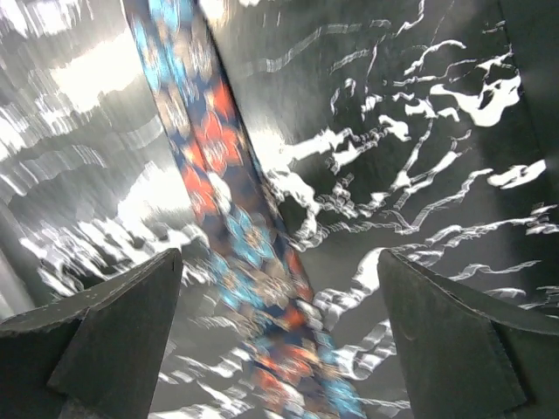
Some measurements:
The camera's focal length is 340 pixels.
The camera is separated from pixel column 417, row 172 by 23.4 cm.
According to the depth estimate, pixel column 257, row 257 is 25.1 cm from the camera.
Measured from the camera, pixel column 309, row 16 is 21.8 cm away.
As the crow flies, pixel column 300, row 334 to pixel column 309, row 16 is 22.4 cm.
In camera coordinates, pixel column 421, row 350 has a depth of 10.7 cm.
